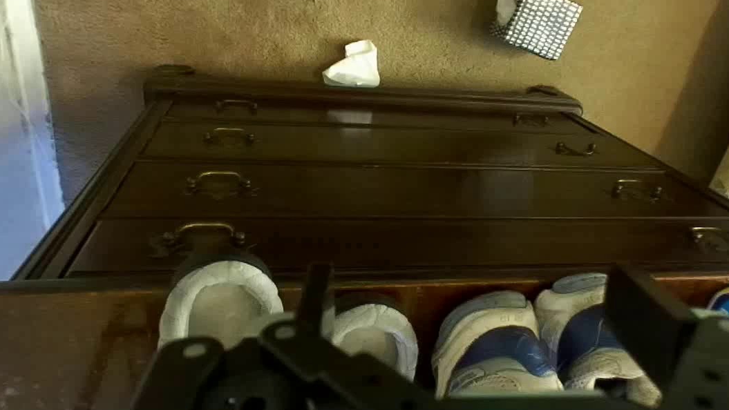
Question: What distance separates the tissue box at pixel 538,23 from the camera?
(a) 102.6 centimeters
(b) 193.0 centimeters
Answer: (a) 102.6 centimeters

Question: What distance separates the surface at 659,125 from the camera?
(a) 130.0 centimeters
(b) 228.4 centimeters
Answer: (a) 130.0 centimeters

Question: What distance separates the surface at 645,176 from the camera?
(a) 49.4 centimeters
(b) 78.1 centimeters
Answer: (b) 78.1 centimeters

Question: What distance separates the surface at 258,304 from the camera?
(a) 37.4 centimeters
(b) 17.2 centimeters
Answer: (a) 37.4 centimeters

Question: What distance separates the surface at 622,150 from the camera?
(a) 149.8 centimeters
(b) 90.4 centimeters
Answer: (b) 90.4 centimeters

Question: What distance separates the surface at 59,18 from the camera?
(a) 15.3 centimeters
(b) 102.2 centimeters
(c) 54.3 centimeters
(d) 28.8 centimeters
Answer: (b) 102.2 centimeters

